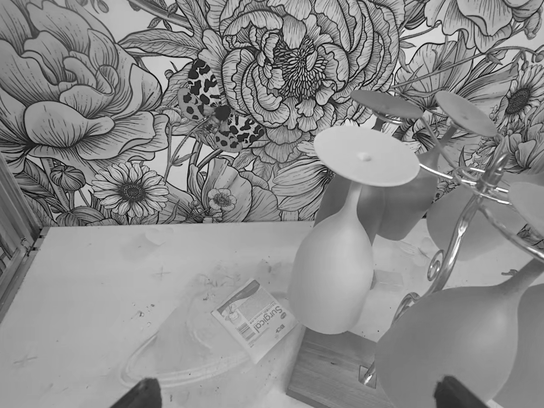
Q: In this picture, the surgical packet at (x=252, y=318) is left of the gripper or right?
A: left
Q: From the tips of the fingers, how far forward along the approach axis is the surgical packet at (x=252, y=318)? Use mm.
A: around 298 mm
